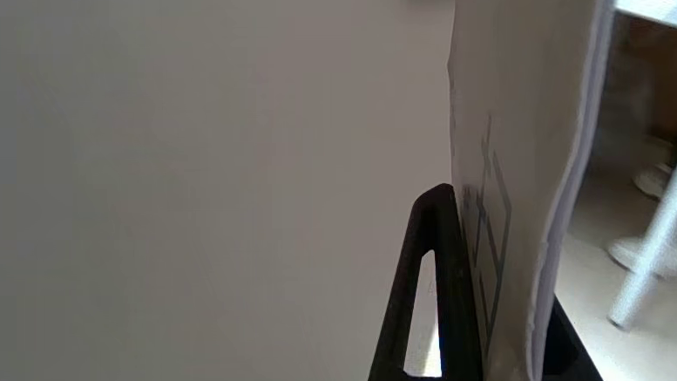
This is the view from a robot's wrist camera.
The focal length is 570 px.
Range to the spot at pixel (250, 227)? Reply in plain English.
The estimated depth of the spot at pixel (250, 227) from the camera is 34.4 centimetres.
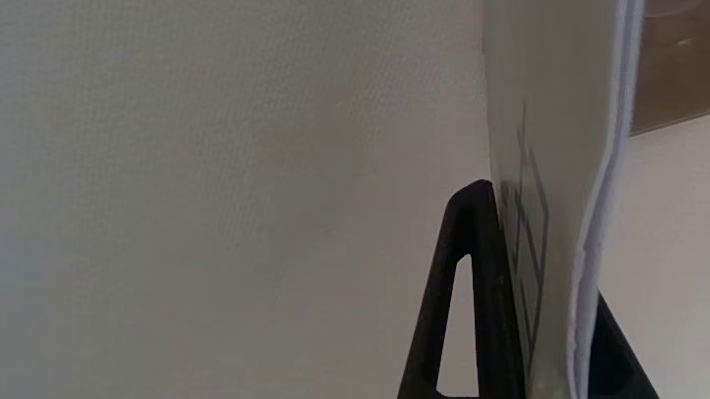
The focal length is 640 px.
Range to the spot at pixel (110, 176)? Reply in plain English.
The estimated depth of the spot at pixel (110, 176) from the camera is 17.0 centimetres.
